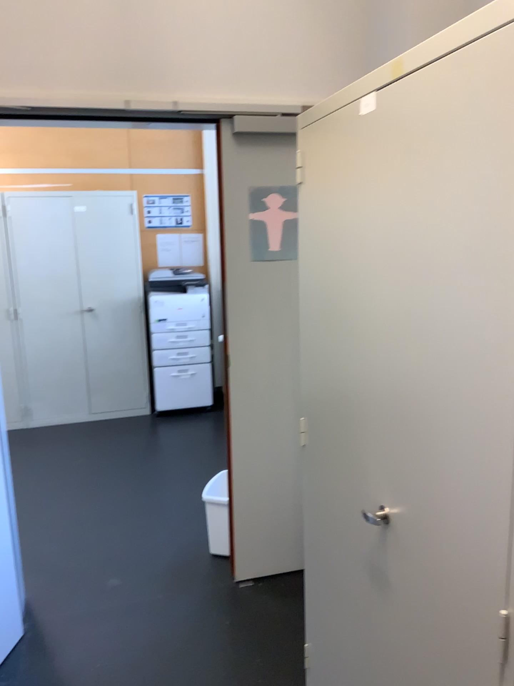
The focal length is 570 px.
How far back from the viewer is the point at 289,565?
269cm

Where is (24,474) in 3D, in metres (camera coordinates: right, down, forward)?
(-1.54, 0.92, 3.80)

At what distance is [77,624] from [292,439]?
1162 mm

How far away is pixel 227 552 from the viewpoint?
8.51 ft

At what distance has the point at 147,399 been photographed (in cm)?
494

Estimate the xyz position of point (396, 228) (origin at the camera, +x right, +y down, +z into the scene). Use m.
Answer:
(0.28, -0.21, 1.13)

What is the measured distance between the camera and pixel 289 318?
245 cm

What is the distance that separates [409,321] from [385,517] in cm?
44

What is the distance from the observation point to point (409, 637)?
3.99 feet

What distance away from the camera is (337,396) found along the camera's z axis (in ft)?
4.81

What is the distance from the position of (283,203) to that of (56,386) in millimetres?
3130

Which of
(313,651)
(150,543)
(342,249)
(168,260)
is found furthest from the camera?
(168,260)

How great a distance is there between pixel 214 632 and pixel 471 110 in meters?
2.12

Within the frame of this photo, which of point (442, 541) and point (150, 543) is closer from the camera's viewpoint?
point (442, 541)

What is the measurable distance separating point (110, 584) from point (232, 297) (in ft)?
4.67

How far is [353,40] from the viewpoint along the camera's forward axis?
7.52 feet

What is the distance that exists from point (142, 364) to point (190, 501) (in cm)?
178

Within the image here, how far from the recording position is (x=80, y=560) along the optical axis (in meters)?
2.79

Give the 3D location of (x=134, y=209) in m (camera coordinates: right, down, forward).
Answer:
(-1.00, -1.03, 4.68)

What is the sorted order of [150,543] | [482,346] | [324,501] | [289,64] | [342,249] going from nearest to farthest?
[482,346], [342,249], [324,501], [289,64], [150,543]

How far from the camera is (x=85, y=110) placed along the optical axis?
6.85 feet

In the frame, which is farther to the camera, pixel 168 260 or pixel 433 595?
pixel 168 260

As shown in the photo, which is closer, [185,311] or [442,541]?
[442,541]
